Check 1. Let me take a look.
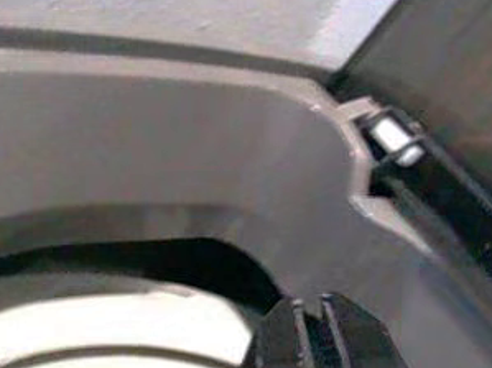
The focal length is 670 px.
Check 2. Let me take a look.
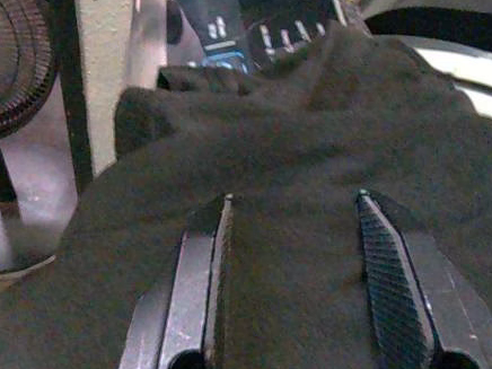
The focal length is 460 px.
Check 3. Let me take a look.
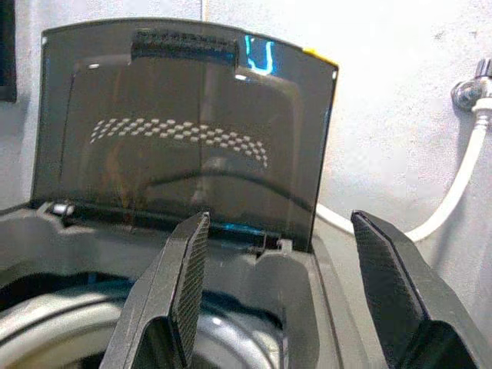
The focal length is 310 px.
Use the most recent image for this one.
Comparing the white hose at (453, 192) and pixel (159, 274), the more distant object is the white hose at (453, 192).
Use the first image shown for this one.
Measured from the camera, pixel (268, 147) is 315mm away.
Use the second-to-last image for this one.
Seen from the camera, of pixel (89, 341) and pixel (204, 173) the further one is pixel (204, 173).
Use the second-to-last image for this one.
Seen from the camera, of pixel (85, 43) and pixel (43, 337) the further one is pixel (85, 43).
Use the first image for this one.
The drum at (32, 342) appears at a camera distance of 315mm.
